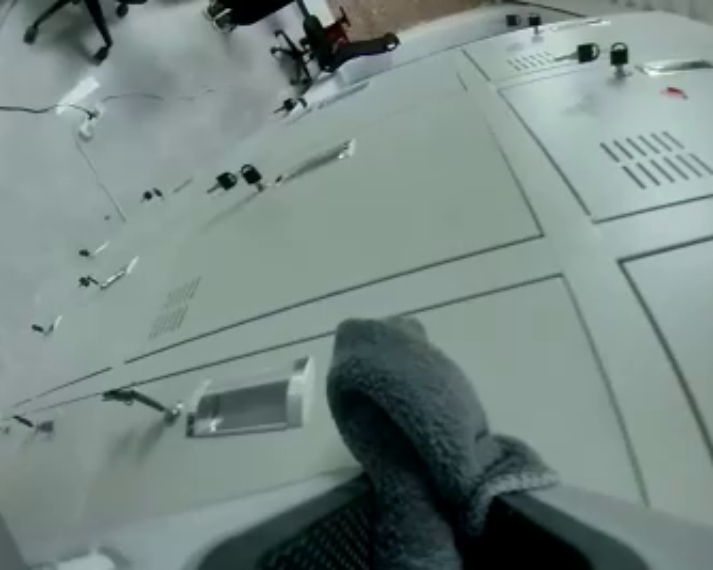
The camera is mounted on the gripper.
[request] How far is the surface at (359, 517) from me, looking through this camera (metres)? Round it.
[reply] roughly 0.08 m
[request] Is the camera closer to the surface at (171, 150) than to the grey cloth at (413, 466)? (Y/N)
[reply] N
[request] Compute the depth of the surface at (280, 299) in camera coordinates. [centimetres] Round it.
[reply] roughly 24 cm
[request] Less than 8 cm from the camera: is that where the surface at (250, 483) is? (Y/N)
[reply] N
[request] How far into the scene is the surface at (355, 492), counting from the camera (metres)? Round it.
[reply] roughly 0.08 m
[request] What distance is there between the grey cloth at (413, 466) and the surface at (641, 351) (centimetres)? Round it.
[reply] roughly 10 cm
